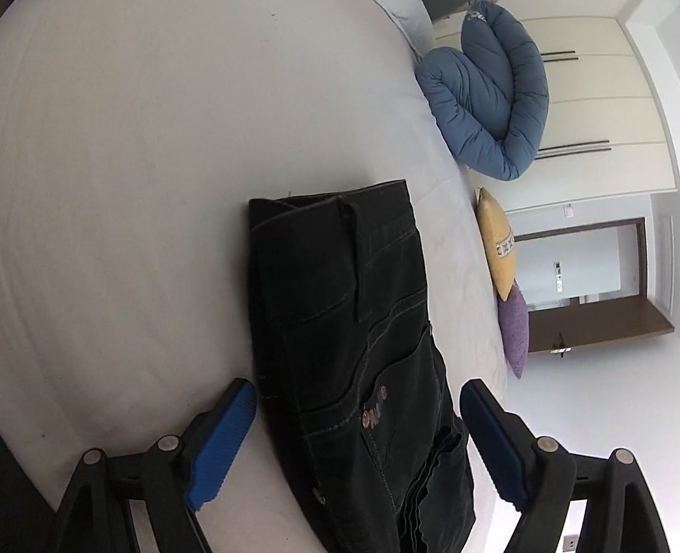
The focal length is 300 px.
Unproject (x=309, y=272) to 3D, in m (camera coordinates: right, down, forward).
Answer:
(-0.012, -0.002, 0.121)

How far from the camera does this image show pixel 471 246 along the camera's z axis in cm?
79.4

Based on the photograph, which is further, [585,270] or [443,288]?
[585,270]

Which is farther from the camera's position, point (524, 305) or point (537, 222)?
point (537, 222)

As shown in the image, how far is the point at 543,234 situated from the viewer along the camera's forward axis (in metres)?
2.943

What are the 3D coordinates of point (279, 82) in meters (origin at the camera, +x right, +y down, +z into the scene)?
(-0.044, -0.136, 0.178)

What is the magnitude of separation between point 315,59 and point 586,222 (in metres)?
3.612

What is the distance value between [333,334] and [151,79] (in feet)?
0.478

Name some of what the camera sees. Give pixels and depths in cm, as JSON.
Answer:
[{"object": "rolled blue duvet", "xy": [495, 100], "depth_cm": 74.5}]

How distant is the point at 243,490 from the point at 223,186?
139mm

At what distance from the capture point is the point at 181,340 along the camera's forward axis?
0.332 feet

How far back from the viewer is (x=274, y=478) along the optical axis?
0.398ft

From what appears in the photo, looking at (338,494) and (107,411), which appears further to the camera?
(338,494)

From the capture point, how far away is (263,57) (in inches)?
6.53

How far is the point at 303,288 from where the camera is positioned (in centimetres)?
12.0

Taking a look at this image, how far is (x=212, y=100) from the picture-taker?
0.418ft

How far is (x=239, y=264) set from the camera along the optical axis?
13.3 centimetres

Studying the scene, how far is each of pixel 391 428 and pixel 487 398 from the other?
5.04 inches
